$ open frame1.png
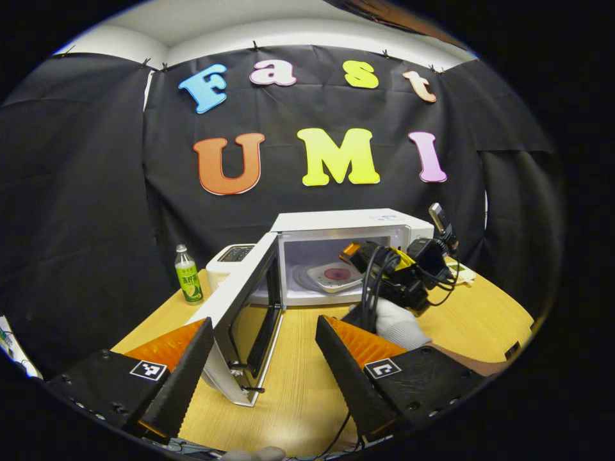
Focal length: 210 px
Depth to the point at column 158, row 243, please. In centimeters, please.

The depth of the point at column 158, row 243 is 71.6 centimeters.

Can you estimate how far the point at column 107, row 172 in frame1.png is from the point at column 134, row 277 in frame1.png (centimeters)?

The distance from the point at column 134, row 277 in frame1.png to the point at column 107, row 172 in frame1.png is 50.9 centimeters.

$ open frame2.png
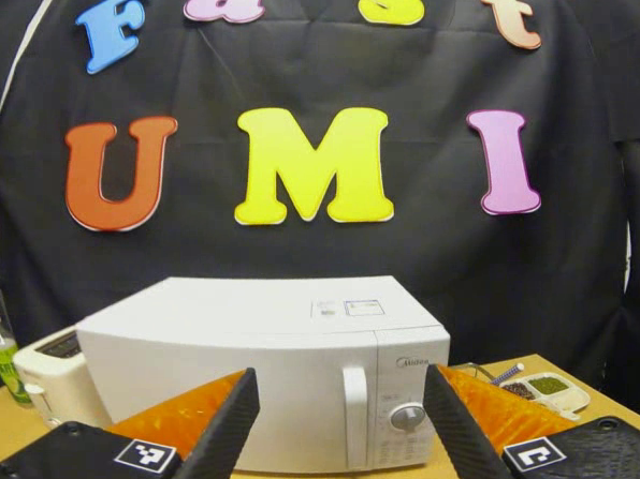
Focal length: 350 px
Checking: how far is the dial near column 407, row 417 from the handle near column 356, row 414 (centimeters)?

Measured in 3D, the distance from the dial near column 407, row 417 to the handle near column 356, row 414 is 6.5 centimeters.

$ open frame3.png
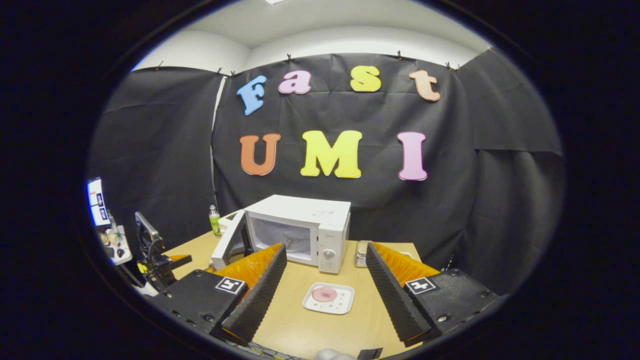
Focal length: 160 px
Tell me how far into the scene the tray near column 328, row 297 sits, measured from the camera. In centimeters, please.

The tray near column 328, row 297 lies at roughly 41.5 centimeters from the camera.

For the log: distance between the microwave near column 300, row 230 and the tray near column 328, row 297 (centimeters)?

The microwave near column 300, row 230 and the tray near column 328, row 297 sit about 33.3 centimeters from each other.

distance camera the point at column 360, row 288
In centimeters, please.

From the lens, the point at column 360, row 288 is about 45.6 centimeters away.

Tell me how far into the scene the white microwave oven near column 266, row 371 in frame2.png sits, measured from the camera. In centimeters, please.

The white microwave oven near column 266, row 371 in frame2.png has a depth from the camera of 28.9 centimeters.

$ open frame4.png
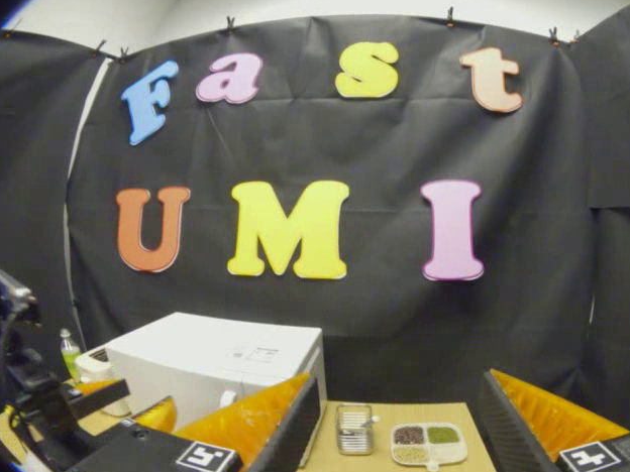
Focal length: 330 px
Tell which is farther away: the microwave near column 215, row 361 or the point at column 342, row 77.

Between the point at column 342, row 77 and the microwave near column 215, row 361, the one that lies farther from the camera is the point at column 342, row 77.

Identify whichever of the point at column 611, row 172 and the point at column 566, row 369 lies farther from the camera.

Of the pair the point at column 611, row 172 and the point at column 566, row 369, the one farther out is the point at column 566, row 369.

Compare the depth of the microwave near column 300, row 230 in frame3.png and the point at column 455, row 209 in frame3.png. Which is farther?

From the camera's viewpoint, the farther of the microwave near column 300, row 230 in frame3.png and the point at column 455, row 209 in frame3.png is the point at column 455, row 209 in frame3.png.

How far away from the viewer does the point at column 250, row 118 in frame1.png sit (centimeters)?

As far as I can tell, the point at column 250, row 118 in frame1.png is 74.7 centimeters from the camera.

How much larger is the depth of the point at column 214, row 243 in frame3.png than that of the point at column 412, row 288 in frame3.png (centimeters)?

From the camera, the point at column 214, row 243 in frame3.png is more distant than the point at column 412, row 288 in frame3.png by 63.2 centimeters.

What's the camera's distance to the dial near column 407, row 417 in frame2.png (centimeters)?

The distance from the camera to the dial near column 407, row 417 in frame2.png is 30.6 centimeters.

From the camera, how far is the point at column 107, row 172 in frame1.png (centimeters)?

The range from the camera to the point at column 107, row 172 in frame1.png is 46.4 centimeters.

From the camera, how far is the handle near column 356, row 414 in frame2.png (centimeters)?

From the lens, the handle near column 356, row 414 in frame2.png is about 28.4 centimeters away.

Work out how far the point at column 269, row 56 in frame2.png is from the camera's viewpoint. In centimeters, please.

The range from the camera to the point at column 269, row 56 in frame2.png is 71.2 centimeters.

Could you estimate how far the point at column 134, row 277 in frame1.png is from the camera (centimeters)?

The scene depth at the point at column 134, row 277 in frame1.png is 60.0 centimeters.

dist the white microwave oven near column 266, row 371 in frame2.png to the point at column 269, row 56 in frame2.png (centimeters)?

Measured point to point, the white microwave oven near column 266, row 371 in frame2.png and the point at column 269, row 56 in frame2.png are 76.4 centimeters apart.

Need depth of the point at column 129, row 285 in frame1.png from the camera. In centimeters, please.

The camera sees the point at column 129, row 285 in frame1.png at a depth of 57.4 centimeters.

